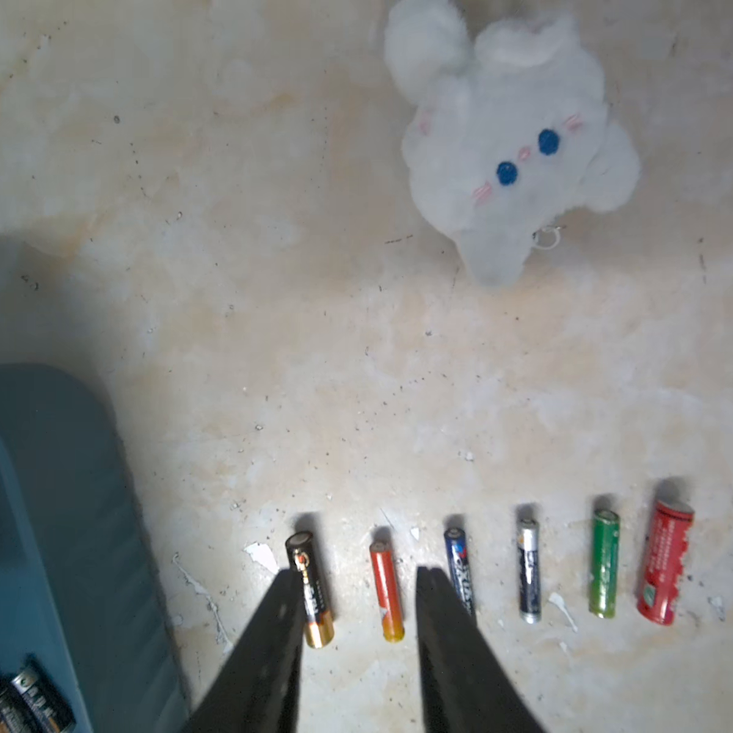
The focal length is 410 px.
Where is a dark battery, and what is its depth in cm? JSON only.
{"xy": [453, 538], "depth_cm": 18.4}
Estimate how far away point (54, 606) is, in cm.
14.9
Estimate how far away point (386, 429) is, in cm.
19.2
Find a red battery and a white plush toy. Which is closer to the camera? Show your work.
Red battery: at (673, 515), depth ≈ 16.7 cm
White plush toy: at (518, 148), depth ≈ 13.5 cm
Compare the depths: 13.5 < 16.7
Closer: white plush toy
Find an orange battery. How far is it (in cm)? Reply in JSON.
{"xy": [380, 551], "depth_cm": 19.0}
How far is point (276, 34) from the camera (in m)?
0.180
